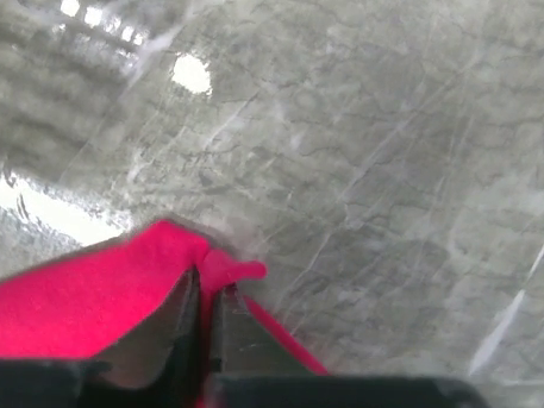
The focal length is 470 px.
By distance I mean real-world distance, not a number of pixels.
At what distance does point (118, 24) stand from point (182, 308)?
0.276ft

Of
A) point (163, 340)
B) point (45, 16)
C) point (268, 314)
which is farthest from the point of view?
point (268, 314)

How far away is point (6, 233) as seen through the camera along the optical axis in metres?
0.145

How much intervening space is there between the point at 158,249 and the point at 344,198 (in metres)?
0.061

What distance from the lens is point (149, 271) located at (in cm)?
14.9

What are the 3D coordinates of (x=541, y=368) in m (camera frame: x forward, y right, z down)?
(0.164, 0.092, 0.056)

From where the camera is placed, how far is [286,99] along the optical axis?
0.459 feet

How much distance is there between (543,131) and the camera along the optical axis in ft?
0.477

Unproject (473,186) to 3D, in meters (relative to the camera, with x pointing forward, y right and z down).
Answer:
(0.148, 0.061, -0.005)

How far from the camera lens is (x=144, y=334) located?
89 mm

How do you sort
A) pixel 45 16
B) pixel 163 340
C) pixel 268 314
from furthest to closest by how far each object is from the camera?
pixel 268 314
pixel 45 16
pixel 163 340

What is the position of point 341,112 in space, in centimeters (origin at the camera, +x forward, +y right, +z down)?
(14.1, 2.0, -2.7)

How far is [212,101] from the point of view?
0.139 m

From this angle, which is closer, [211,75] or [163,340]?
[163,340]

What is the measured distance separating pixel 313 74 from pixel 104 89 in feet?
0.204

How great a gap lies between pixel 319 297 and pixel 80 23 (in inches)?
4.41

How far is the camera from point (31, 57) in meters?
0.134

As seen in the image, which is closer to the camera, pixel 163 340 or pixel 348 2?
pixel 163 340

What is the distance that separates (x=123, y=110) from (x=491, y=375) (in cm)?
15.1

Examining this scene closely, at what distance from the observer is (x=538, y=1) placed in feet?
0.449

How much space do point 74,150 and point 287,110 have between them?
67 mm

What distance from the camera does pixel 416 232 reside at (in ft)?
0.495

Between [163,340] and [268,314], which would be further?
[268,314]
